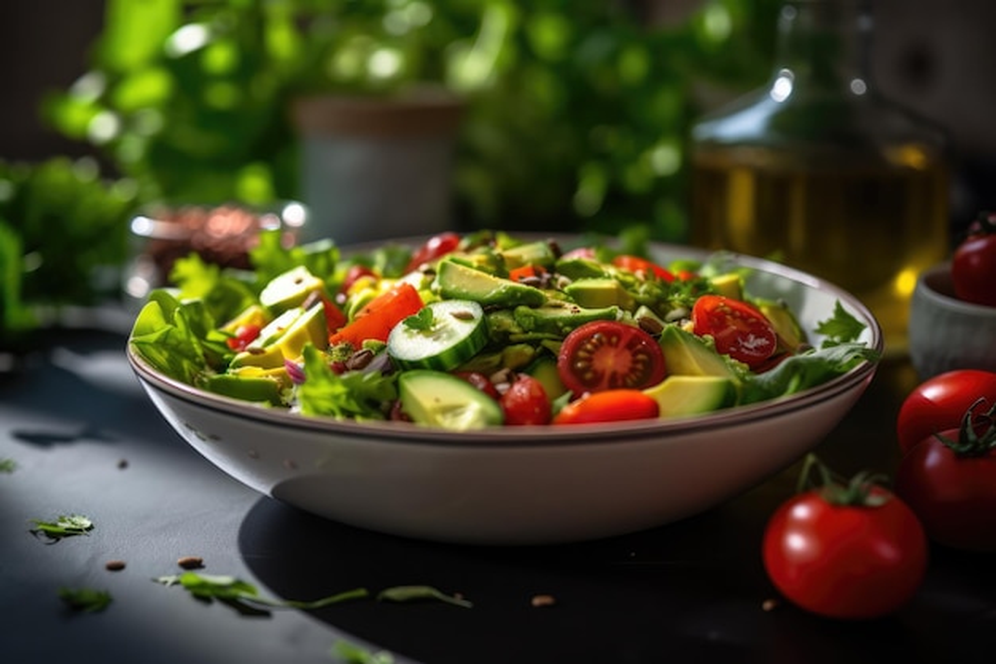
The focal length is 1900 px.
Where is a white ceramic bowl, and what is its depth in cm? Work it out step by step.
Position in the image: (522, 456)
Edge pixels: (204, 456), (847, 411)
Span in pixels = sqrt((847 - 204)^2 + (456 - 411)^2) = 645 px
True span ≈ 22.0 cm
Distance from the camera = focal length * true span / span in pixels = 1900 * 22.0 / 645 = 64.8 cm
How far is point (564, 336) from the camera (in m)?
0.720
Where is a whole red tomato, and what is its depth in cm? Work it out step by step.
Position in the image: (845, 550)
Edge pixels: (764, 543), (926, 556)
Span in pixels = sqrt((926 - 764)^2 + (556 - 543)^2) = 163 px
True span ≈ 5.3 cm
Distance from the camera = focal length * true span / span in pixels = 1900 * 5.3 / 163 = 61.8 cm
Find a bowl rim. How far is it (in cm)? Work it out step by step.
Position in the image: (546, 430)
Edge pixels: (151, 386), (877, 360)
Span in pixels = sqrt((877 - 151)^2 + (386 - 360)^2) = 726 px
True span ≈ 24.2 cm
Distance from the camera = focal length * true span / span in pixels = 1900 * 24.2 / 726 = 63.3 cm
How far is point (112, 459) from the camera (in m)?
0.809
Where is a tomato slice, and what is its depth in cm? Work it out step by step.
Position in the image: (610, 359)
Edge pixels: (557, 359), (662, 357)
Span in pixels = sqrt((662 - 557)^2 + (359 - 357)^2) = 105 px
True span ≈ 3.8 cm
Distance from the camera = focal length * true span / span in pixels = 1900 * 3.8 / 105 = 68.8 cm
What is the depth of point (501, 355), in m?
0.708
